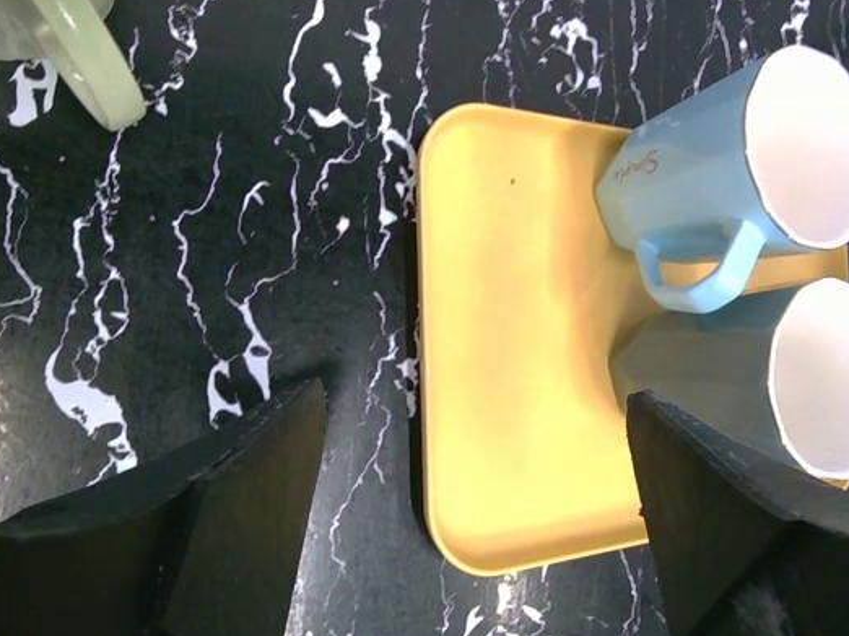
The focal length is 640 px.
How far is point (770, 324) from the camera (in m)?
0.243
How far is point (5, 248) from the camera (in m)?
0.223
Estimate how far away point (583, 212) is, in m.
0.336
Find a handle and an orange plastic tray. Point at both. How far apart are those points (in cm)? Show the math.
Handle: pixel (78, 41), depth: about 18.8 cm
Orange plastic tray: pixel (529, 293), depth: about 31.8 cm
Difference across the image: about 16.0 cm
Depth difference = 31.8 - 18.8 = 13.0 cm
Straight-line distance = sqrt(difference across the image^2 + depth difference^2) = sqrt(16.0^2 + 13.0^2) = 20.6 cm
